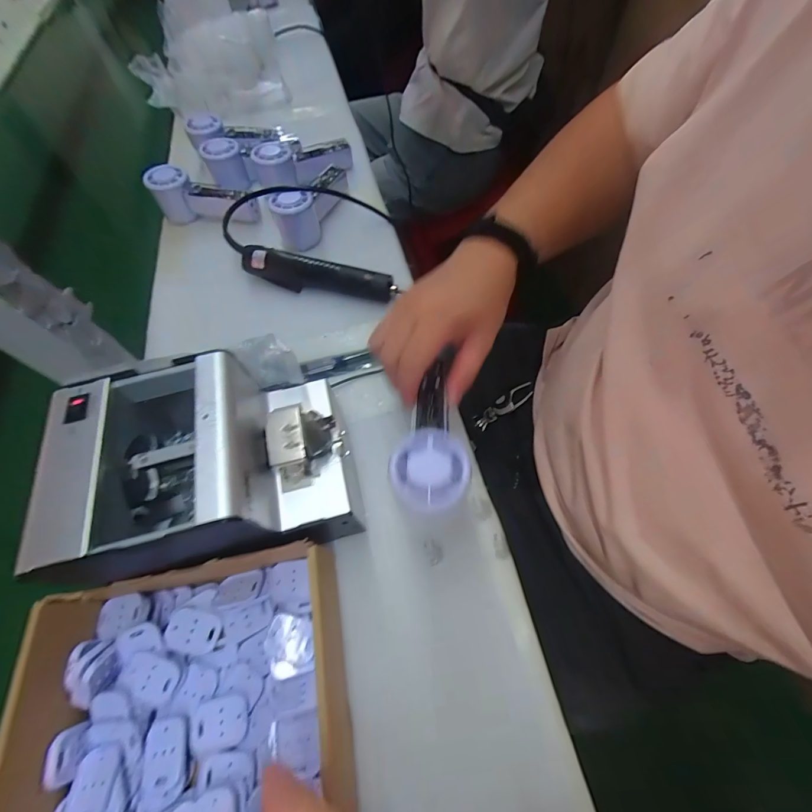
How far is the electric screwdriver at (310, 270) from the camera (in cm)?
46.4
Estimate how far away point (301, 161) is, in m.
0.538
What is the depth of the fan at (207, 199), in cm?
53.4
